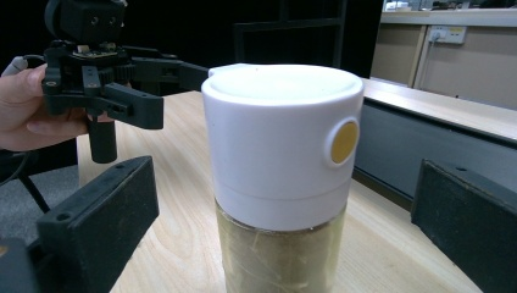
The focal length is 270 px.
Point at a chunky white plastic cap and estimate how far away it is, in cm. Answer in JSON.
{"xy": [282, 109], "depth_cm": 8.1}
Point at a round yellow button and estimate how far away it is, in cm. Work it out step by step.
Position in the image: (346, 134)
Opposite edges: (336, 163), (352, 122)
Apparent size = sqrt((352 - 336)**2 + (163 - 122)**2) = 44 px
Actual size ~ 1.5 cm
Distance = focal length * actual size / apparent size = 270 * 1.5 / 44 = 9.2 cm
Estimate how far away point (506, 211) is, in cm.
6.3
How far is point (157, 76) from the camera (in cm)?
26.7
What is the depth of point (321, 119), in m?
0.084
